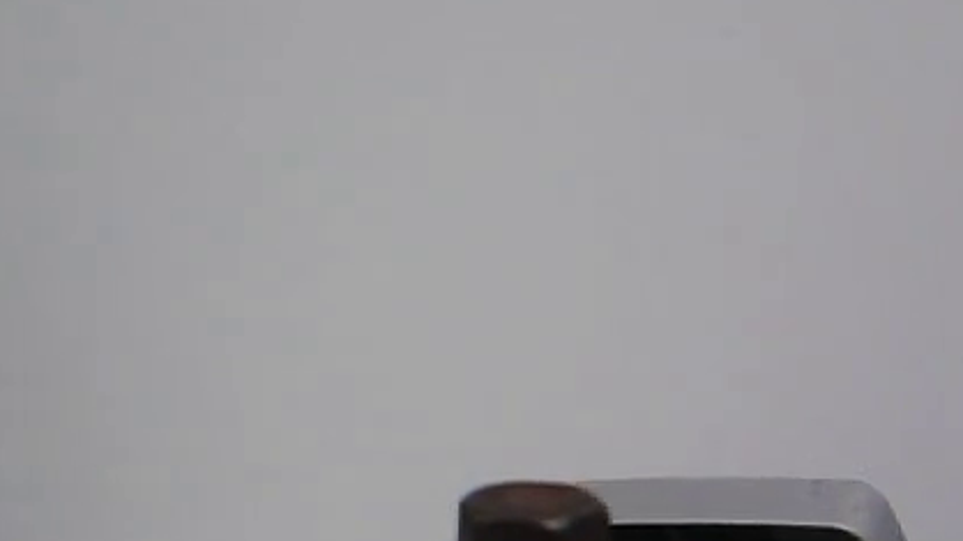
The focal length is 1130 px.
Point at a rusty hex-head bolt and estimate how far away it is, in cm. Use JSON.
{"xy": [544, 530], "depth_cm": 10.3}
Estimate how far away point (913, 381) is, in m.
0.626
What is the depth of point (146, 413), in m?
0.775
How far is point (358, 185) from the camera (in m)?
0.699
